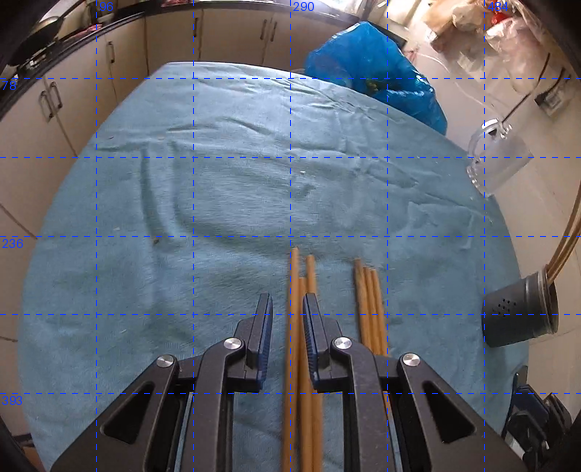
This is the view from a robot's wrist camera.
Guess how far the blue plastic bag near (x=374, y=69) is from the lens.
0.459 m

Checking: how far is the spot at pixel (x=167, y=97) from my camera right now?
0.201 m

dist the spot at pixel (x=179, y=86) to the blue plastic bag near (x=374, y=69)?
0.544 m

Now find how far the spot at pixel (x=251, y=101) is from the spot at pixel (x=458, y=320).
0.337 m

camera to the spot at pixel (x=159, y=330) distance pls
0.113 m

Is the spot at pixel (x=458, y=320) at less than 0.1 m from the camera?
no

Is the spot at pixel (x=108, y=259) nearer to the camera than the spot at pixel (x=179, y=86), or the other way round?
the spot at pixel (x=108, y=259)

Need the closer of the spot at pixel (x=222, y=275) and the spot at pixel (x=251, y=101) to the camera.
the spot at pixel (x=222, y=275)

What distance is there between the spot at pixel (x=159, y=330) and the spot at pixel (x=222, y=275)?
0.055 m

